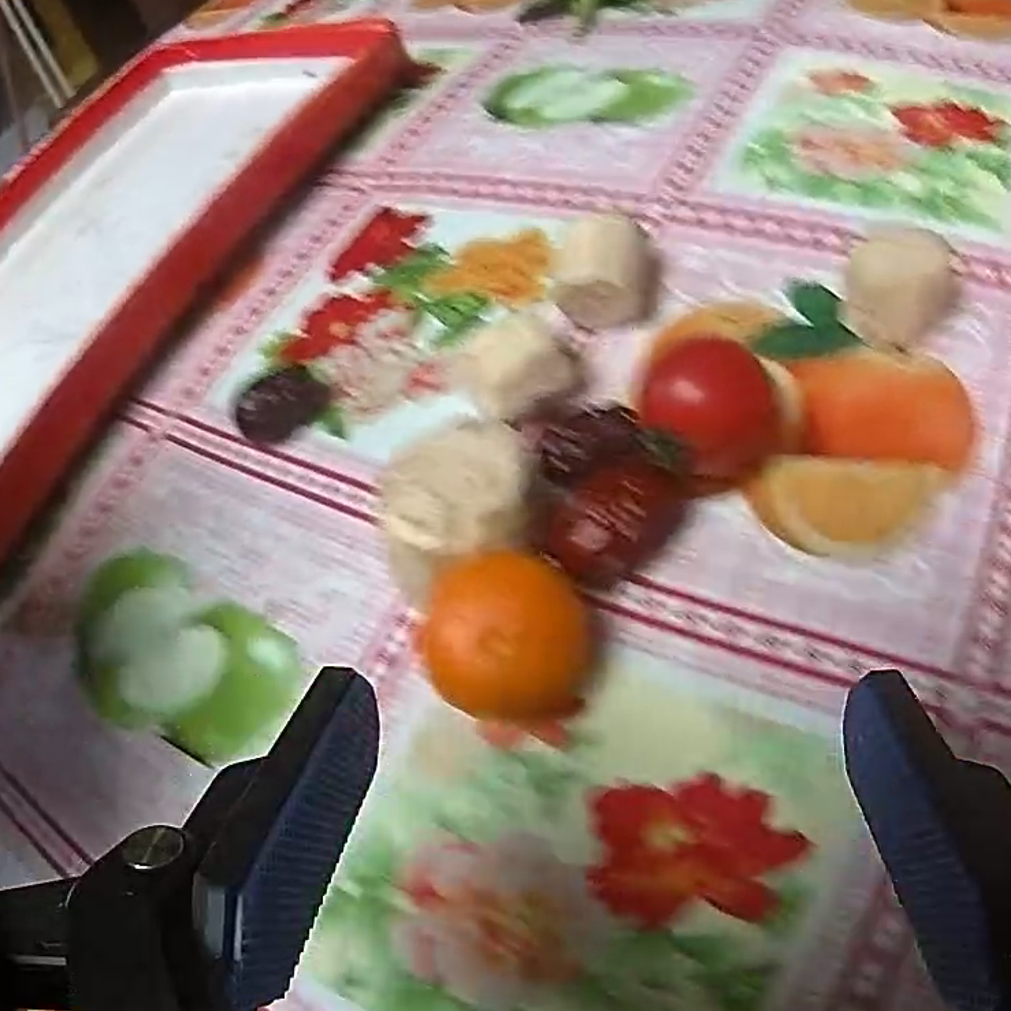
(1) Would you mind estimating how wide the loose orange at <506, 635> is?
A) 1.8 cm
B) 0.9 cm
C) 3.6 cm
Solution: C
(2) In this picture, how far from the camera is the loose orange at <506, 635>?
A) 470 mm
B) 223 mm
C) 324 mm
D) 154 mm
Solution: D
